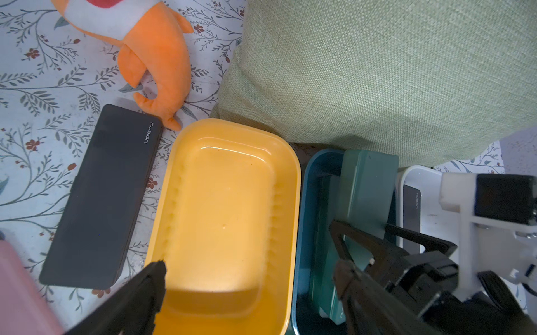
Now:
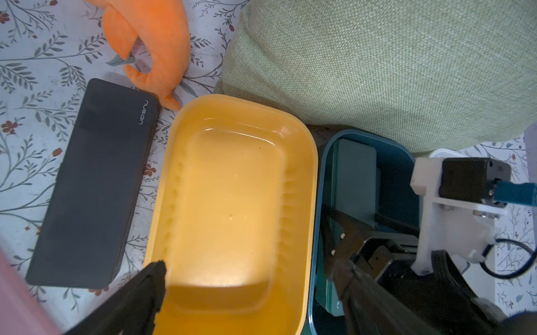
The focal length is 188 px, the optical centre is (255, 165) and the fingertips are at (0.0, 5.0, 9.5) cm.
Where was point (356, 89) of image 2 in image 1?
[329, 116]
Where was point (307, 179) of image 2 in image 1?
[292, 191]
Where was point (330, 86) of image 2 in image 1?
[308, 112]
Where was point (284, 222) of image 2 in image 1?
[273, 232]
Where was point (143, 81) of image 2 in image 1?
[150, 106]
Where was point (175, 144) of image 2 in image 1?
[175, 160]
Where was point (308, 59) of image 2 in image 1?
[288, 91]
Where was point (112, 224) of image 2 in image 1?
[117, 230]
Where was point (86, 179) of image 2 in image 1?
[96, 191]
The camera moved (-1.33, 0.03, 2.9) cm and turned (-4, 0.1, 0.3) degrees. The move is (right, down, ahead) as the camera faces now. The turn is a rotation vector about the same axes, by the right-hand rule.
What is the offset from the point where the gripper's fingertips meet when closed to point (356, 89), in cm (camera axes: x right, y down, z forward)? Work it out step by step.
Same point in image 1: (329, 116)
Lens distortion: small
Without the rotation = (329, 116) rotated by (4, -0.1, -0.3) degrees = (330, 101)
Parallax in x = 330 - 356 = -26 px
Pixels from centre = 330 - 255 = 75 px
Depth = (focal length × move right - pixels from centre × move ahead) / parallax = (188 × (-1.33) - 75 × 2.9) / (-26) = (-250.04 - 217.5) / (-26) = -467.54 / (-26) = 18.0 cm
Right of the camera ≈ 9.7 cm
Down from the camera ≈ -6.9 cm
Offset = (right, down, depth) - fingertips = (9.7, -6.9, 18.0) - (0.0, 5.0, 9.5) = (9.7, -11.9, 8.5) cm
If I closed now, would that point be between the fingertips? no
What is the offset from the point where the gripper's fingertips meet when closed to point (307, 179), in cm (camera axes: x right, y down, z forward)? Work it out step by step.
Same point in image 1: (292, 191)
Lens distortion: small
Without the rotation = (292, 191) rotated by (4, -0.1, -0.3) degrees = (291, 178)
Parallax in x = 291 - 307 = -16 px
Pixels from centre = 291 - 255 = 36 px
Depth = (focal length × move right - pixels from centre × move ahead) / parallax = (188 × (-1.33) - 36 × 2.9) / (-16) = (-250.04 - 104.4) / (-16) = -354.44 / (-16) = 22.2 cm
Right of the camera = (x - centre x) × depth / focal length = (307 - 255) × 22.2 / 188 = 6.1 cm
Down from the camera = (y - centre y) × depth / focal length = (179 - 165) × 22.2 / 188 = 1.7 cm
Offset = (right, down, depth) - fingertips = (6.1, 1.7, 22.2) - (0.0, 5.0, 9.5) = (6.1, -3.3, 12.7) cm
If I closed now, would that point be between the fingertips? no
